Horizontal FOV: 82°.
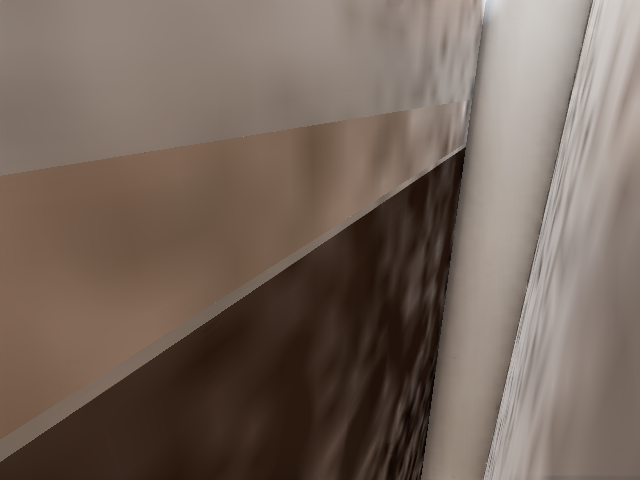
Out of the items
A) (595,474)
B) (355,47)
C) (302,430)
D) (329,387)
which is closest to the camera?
(595,474)

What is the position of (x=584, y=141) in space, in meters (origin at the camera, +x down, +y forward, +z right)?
(-0.049, 0.184, 0.131)

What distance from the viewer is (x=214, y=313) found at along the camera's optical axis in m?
0.125

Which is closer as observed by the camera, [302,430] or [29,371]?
[29,371]

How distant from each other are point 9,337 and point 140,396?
0.135 feet

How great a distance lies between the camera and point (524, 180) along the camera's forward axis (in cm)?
45.9

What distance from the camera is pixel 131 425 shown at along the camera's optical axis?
0.342ft

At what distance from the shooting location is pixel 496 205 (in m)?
0.485

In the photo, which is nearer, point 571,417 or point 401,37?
point 571,417

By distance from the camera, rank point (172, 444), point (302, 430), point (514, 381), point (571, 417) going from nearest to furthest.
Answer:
point (571, 417), point (172, 444), point (302, 430), point (514, 381)

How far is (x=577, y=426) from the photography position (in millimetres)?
80

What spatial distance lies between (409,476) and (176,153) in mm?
648

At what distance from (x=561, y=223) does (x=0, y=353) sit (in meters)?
0.248

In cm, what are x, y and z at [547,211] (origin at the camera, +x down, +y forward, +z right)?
(-3.1, 39.8, 24.5)

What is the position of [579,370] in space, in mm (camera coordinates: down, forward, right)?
(32, 89, 63)

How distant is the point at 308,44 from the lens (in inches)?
5.65

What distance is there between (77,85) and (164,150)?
24mm

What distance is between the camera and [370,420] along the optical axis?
1.056ft

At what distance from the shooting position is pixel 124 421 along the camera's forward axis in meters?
0.102

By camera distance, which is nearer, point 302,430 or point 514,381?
point 302,430

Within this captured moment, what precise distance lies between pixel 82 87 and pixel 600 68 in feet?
0.721

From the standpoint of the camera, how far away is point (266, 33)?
0.401 ft

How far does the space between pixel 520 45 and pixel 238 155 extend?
0.433m
